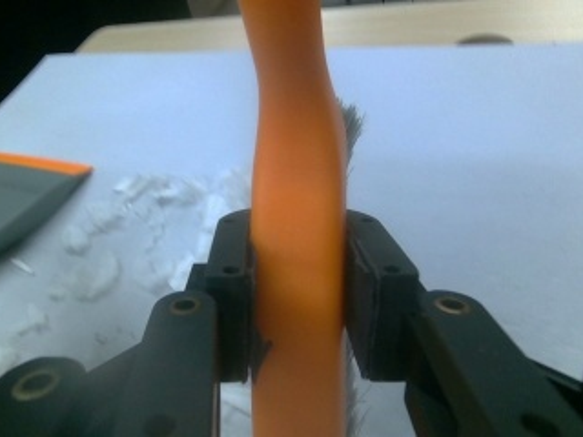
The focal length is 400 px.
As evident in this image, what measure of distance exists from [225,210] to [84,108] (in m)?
0.258

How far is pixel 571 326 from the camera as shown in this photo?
0.637ft

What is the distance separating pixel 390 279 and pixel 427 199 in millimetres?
190

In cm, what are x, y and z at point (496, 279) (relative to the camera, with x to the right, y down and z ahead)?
(10.6, 3.2, 21.5)

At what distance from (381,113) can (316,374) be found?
0.251 m

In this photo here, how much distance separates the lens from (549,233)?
222mm

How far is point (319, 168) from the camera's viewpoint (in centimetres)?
9.0

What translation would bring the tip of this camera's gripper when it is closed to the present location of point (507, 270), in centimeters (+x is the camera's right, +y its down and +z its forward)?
(11.3, 2.1, 10.3)

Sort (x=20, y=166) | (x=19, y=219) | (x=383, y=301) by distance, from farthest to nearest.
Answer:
(x=20, y=166) → (x=19, y=219) → (x=383, y=301)

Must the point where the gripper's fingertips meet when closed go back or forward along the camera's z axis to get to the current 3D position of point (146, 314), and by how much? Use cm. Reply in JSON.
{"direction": "forward", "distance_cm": 13.9}

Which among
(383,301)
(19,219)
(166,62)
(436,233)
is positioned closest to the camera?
(383,301)

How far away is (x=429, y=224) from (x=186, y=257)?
0.515 ft

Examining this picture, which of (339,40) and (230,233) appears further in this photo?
(339,40)

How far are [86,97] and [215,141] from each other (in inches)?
8.43

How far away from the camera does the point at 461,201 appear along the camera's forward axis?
245 millimetres

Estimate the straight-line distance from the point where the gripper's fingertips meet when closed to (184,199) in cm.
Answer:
20.9

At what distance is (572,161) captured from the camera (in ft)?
0.800

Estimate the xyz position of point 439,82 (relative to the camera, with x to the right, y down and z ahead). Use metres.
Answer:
(0.111, -0.103, 0.307)

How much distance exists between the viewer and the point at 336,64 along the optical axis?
35.2 cm

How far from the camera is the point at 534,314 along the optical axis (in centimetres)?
20.1

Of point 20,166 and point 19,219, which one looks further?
point 20,166

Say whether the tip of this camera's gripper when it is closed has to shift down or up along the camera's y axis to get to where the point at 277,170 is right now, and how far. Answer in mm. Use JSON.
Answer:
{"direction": "up", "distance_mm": 17}

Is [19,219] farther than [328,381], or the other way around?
[19,219]

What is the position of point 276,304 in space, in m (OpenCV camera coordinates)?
(-0.004, 0.019, 0.089)

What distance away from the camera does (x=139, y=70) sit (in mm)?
440

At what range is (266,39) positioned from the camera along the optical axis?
0.088 metres
